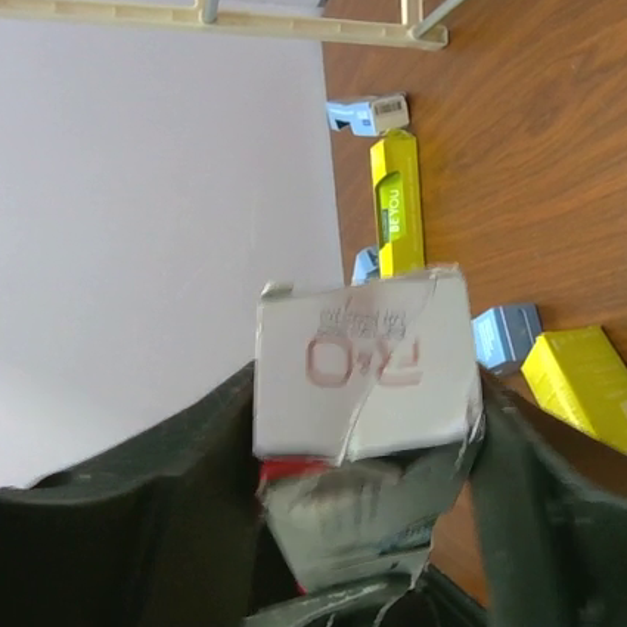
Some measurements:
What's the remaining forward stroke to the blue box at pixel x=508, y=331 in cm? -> 13.8 cm
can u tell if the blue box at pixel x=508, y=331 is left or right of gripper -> right
